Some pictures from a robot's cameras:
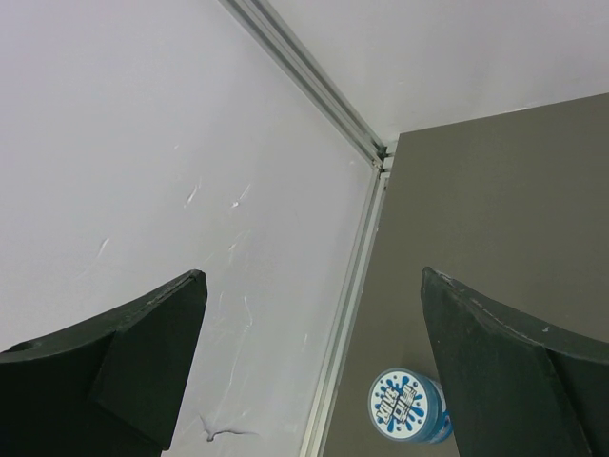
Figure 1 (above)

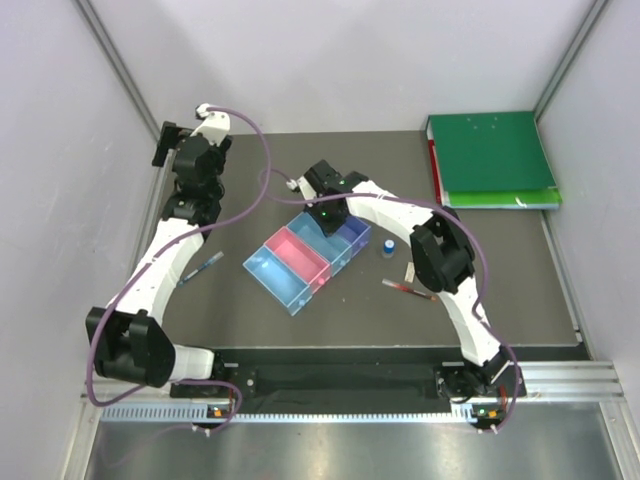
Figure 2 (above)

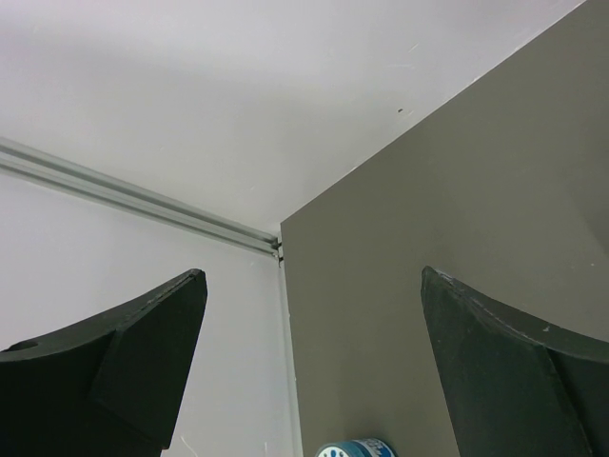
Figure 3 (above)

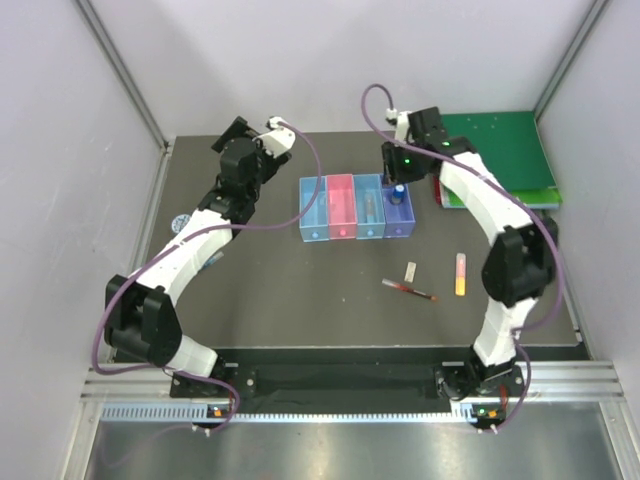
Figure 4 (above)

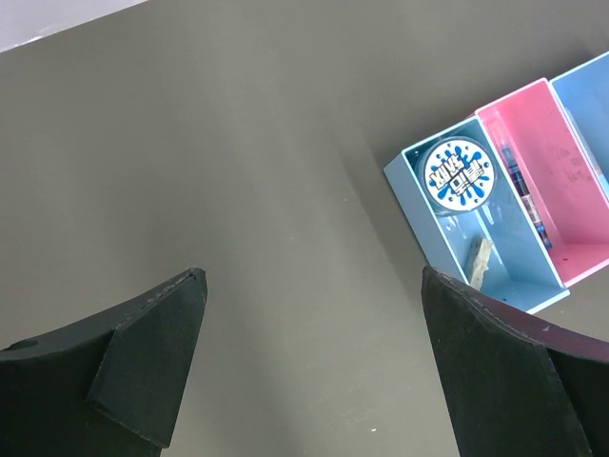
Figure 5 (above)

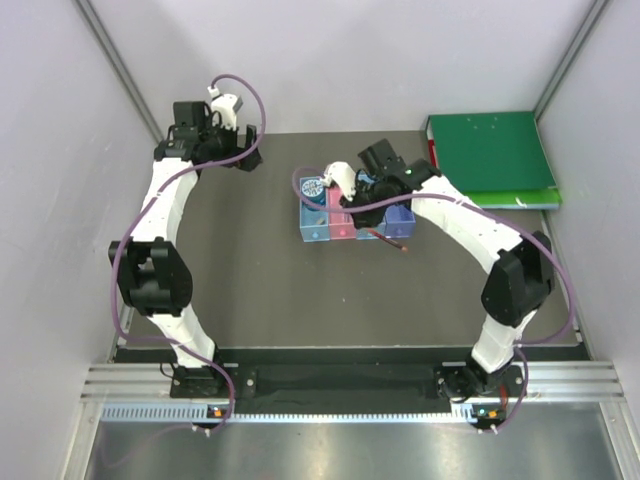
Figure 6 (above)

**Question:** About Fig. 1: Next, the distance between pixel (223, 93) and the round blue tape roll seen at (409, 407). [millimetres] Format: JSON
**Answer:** {"result_mm": 389}

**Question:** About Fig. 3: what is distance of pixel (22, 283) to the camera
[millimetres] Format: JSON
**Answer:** {"result_mm": 419}

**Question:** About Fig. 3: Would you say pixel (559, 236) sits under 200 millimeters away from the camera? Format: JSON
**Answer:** {"result": false}

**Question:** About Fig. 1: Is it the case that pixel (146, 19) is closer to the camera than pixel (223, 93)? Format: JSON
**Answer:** {"result": true}

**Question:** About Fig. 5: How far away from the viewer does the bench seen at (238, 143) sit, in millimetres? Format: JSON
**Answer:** {"result_mm": 364}

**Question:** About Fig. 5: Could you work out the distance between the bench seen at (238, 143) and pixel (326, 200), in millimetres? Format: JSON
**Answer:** {"result_mm": 103}

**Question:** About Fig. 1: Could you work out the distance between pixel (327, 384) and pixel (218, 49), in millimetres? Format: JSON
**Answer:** {"result_mm": 454}

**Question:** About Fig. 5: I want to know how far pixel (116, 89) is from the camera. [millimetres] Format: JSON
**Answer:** {"result_mm": 355}

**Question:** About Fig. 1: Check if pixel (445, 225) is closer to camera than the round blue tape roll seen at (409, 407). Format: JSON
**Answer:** {"result": false}

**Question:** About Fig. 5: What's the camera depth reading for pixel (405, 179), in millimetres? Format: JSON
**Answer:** {"result_mm": 325}

